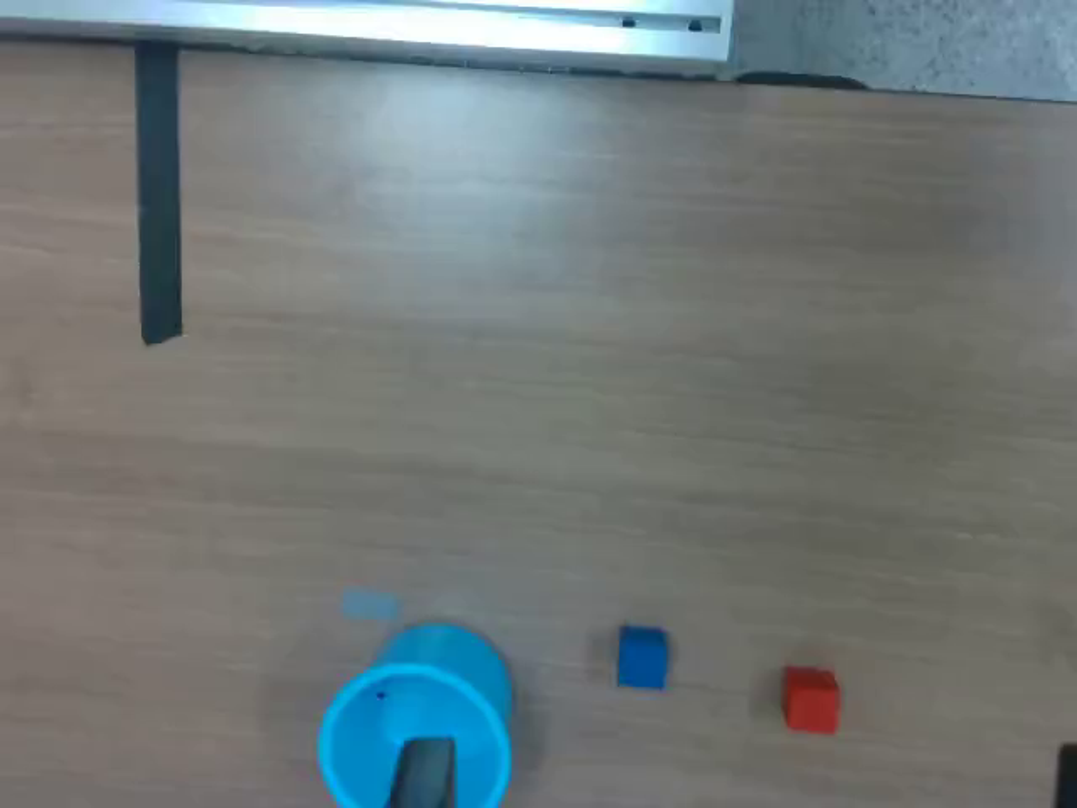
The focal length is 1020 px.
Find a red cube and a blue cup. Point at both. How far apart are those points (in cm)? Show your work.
Red cube: at (813, 694), depth ~ 55.2 cm
Blue cup: at (455, 680), depth ~ 52.0 cm
Offset in the image plane ~ 18.9 cm
Depth offset = 55.2 - 52.0 = 3.2 cm
Distance = sqrt(offset in the image plane**2 + depth offset**2) = sqrt(18.9**2 + 3.2**2) = 19.2 cm
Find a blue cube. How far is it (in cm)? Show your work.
Position in the image: (645, 648)
Opposite edges: (641, 686), (644, 628)
Size in the image = sqrt((644 - 641)**2 + (686 - 628)**2) = 58 px
Actual size ~ 3.2 cm
Depth = focal length * actual size / size in the image = 1020 * 3.2 / 58 = 56.3 cm
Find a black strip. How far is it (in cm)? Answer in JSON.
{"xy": [155, 58], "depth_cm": 54.3}
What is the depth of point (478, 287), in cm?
55.1
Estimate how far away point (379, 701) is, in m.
0.60
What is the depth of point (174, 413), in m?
0.58
